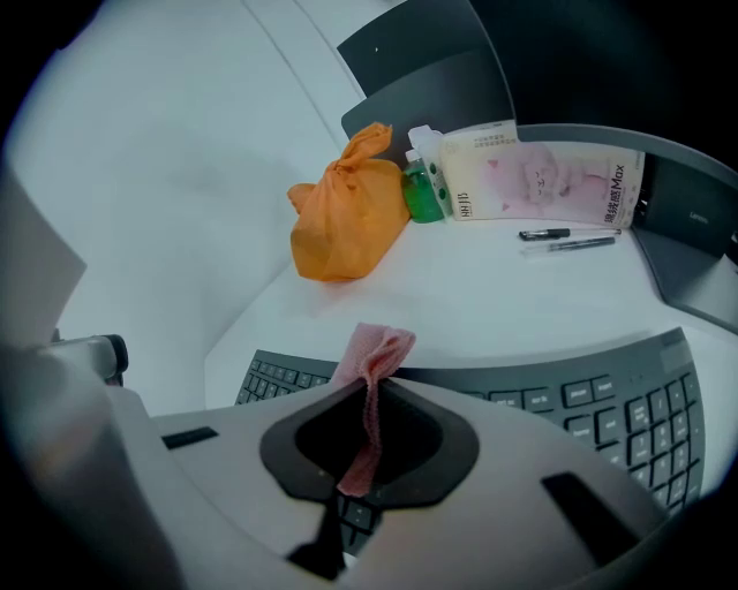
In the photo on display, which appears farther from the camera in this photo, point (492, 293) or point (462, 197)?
point (462, 197)

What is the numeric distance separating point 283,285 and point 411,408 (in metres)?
0.41

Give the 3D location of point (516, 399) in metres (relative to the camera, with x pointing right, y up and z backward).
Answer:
(0.076, -0.056, -0.068)

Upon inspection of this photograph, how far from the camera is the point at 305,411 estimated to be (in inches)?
2.42

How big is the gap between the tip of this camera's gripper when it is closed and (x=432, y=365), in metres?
0.06

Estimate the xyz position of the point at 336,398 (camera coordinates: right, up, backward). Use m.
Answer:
(-0.017, -0.050, -0.076)

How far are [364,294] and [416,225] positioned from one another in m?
0.18

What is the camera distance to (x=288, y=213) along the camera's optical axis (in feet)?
1.60

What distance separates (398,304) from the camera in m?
0.19

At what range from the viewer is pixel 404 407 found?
2.90 inches

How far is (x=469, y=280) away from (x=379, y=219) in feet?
0.52

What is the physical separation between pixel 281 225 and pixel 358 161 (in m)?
0.36

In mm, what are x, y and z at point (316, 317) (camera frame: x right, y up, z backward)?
(-80, -34, -245)

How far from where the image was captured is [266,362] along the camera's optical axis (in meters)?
0.18

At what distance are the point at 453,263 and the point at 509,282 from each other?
0.07 m

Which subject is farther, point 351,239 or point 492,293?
point 351,239

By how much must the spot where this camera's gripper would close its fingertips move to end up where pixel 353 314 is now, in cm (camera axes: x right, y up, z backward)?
(-1.6, 2.8, -10.9)

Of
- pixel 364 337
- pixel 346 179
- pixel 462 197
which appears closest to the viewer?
pixel 364 337

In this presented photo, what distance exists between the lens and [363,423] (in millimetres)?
90

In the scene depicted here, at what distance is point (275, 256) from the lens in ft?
1.58

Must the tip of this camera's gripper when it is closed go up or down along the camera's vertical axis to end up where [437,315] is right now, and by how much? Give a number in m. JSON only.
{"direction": "up", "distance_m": 0.033}

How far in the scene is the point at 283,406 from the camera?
0.209ft

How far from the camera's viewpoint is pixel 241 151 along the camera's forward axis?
34.3cm

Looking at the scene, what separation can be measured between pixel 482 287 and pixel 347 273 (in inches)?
6.53

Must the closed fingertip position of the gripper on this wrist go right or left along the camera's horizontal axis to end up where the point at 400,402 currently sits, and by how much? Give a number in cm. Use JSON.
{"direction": "right", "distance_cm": 2.1}

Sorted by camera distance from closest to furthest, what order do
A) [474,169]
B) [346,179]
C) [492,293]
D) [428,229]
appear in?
[492,293] → [474,169] → [346,179] → [428,229]
